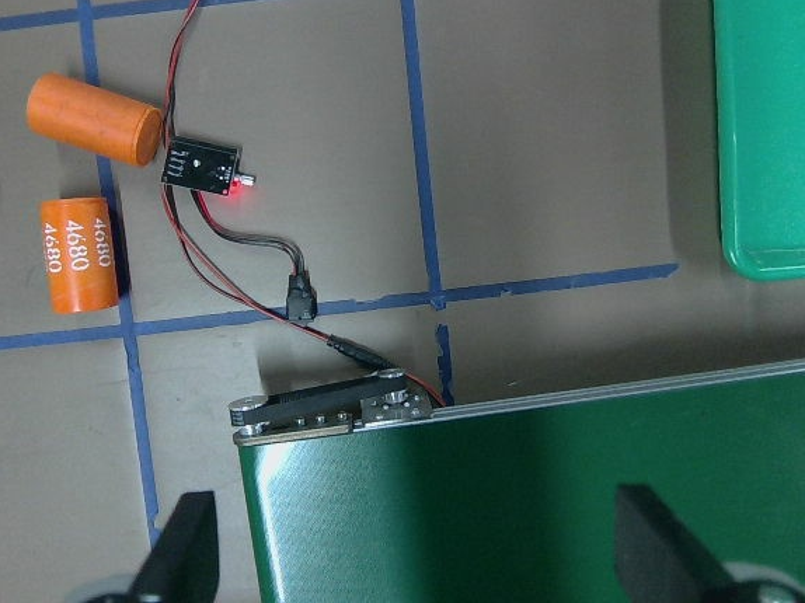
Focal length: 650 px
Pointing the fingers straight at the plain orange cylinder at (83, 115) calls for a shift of eight inches to the left and five inches up.
